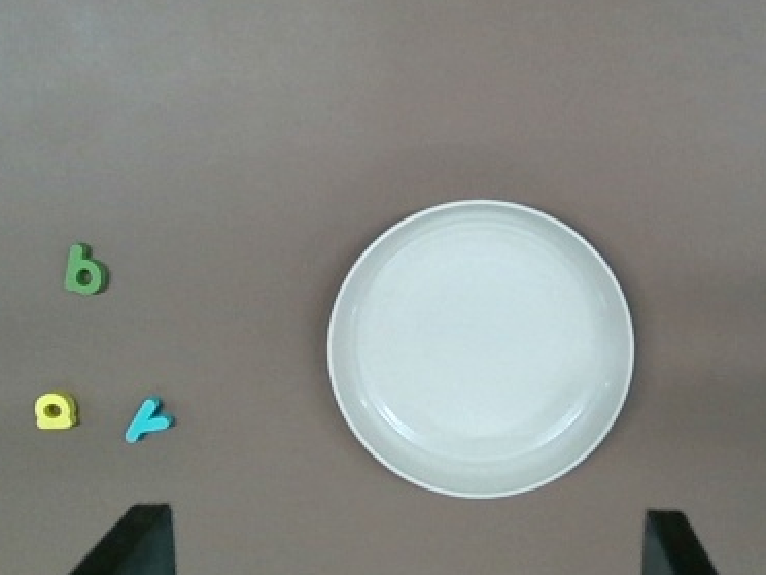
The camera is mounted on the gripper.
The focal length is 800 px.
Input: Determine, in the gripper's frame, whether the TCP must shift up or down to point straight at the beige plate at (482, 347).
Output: Down
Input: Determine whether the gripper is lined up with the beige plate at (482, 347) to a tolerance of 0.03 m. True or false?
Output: False
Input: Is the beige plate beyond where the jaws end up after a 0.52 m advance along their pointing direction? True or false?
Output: False
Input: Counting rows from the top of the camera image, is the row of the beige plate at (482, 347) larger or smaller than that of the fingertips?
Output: Smaller
